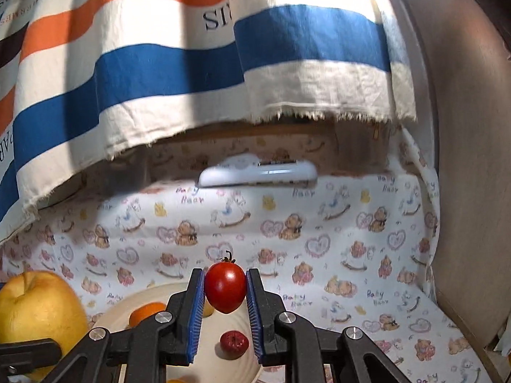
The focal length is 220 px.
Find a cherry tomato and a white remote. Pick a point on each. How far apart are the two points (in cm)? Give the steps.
Cherry tomato: pixel (225, 281), depth ~ 11.3 cm
White remote: pixel (245, 169), depth ~ 24.7 cm
Offset in the image plane ~ 9.1 cm
Depth offset = 24.7 - 11.3 = 13.4 cm
Distance = sqrt(offset in the image plane**2 + depth offset**2) = sqrt(9.1**2 + 13.4**2) = 16.2 cm
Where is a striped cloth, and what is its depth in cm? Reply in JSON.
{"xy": [74, 70], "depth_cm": 18.4}
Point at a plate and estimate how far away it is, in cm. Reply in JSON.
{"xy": [219, 382], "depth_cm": 16.0}
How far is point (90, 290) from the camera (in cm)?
31.0
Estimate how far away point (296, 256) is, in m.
0.281
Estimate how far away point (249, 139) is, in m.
0.360
